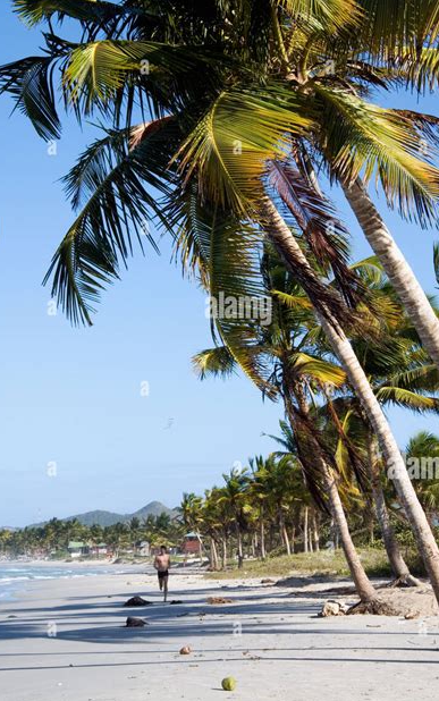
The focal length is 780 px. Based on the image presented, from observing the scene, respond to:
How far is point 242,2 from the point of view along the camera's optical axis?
9.70 meters

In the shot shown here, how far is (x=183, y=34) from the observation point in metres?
10.9

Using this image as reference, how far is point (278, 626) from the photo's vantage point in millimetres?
16119

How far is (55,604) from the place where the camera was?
37.9m

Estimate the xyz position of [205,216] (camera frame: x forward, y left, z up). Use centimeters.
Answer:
(1077, 19, 185)

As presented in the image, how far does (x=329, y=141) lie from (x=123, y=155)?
3105 millimetres

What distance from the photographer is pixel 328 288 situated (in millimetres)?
10378

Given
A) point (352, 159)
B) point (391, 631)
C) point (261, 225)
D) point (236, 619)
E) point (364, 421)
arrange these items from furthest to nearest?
point (364, 421) > point (236, 619) > point (391, 631) > point (261, 225) > point (352, 159)

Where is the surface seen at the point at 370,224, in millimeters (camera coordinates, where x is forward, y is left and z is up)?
(9427, -1828, 1533)

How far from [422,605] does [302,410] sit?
578 cm

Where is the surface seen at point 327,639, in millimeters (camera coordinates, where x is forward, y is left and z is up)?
(13168, -1807, -4835)

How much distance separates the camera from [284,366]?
1472cm

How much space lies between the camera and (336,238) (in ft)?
36.0

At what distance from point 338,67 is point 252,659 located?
818 cm

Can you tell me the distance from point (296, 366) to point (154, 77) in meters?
6.48

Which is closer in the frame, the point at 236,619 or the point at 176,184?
the point at 176,184

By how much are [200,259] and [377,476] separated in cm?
1660

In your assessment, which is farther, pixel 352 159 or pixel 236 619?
pixel 236 619

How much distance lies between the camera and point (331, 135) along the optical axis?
926 cm

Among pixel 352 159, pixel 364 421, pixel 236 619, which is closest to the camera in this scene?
pixel 352 159

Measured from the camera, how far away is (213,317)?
10.7m

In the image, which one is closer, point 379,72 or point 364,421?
point 379,72

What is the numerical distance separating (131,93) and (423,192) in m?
4.59
